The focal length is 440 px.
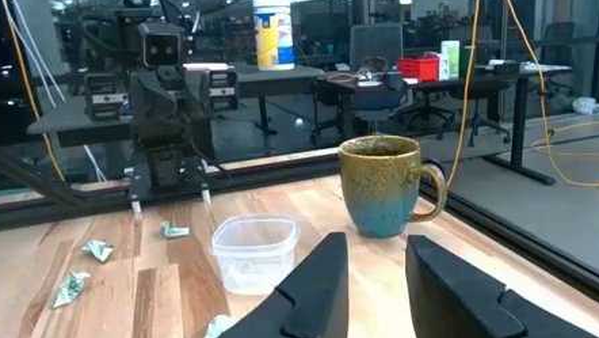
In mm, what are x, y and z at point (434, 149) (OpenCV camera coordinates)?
(1138, -159, 3618)

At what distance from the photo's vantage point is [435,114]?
3743mm

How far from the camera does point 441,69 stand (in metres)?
2.716

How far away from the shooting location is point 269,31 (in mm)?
1308

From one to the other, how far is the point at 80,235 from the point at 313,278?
2.081ft

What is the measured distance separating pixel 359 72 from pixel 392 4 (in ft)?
4.855

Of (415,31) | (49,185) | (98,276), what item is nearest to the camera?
(98,276)

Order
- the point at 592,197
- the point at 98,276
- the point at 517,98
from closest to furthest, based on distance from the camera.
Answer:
the point at 98,276
the point at 592,197
the point at 517,98

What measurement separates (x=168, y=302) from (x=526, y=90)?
3337mm

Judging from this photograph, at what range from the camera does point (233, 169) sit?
841 millimetres

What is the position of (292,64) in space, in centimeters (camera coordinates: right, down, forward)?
(-1.9, -31.6, 134.9)

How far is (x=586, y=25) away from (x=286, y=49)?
438.1 centimetres

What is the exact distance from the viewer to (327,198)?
0.701m

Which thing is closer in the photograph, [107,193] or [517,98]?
[107,193]

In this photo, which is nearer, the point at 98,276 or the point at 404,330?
the point at 404,330

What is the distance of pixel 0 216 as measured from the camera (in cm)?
68.6

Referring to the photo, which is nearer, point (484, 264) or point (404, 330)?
point (404, 330)

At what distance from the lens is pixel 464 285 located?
74 mm

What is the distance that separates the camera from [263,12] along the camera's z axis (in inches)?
51.35

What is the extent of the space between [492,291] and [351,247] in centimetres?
47.5

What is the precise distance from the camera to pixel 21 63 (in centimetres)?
324.6

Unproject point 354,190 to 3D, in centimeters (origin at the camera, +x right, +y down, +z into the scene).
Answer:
(6.8, 2.6, 53.1)

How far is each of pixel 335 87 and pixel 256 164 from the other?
186.1cm
